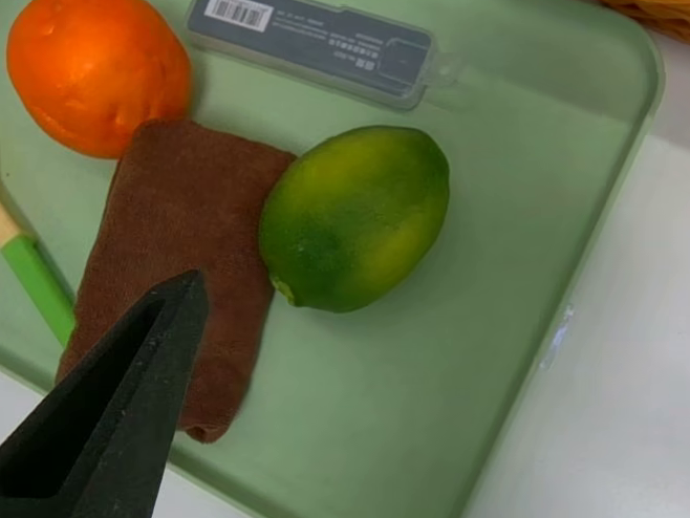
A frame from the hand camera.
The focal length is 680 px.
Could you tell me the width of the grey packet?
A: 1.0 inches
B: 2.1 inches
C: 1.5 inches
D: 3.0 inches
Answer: C
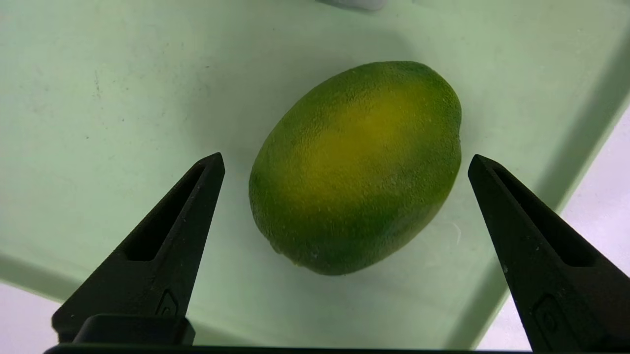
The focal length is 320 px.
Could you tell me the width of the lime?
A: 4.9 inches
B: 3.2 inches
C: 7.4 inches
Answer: B
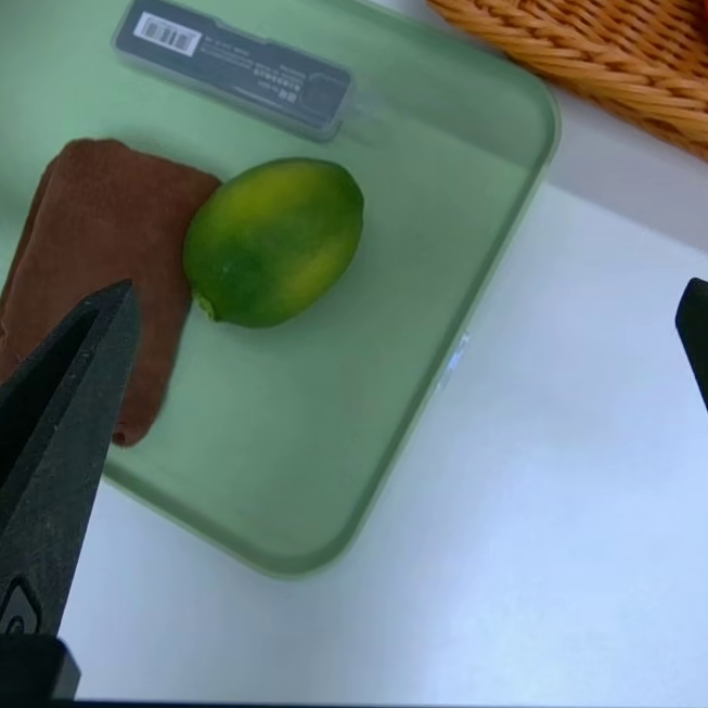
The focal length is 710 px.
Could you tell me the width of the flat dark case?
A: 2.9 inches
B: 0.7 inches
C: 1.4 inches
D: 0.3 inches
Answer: C
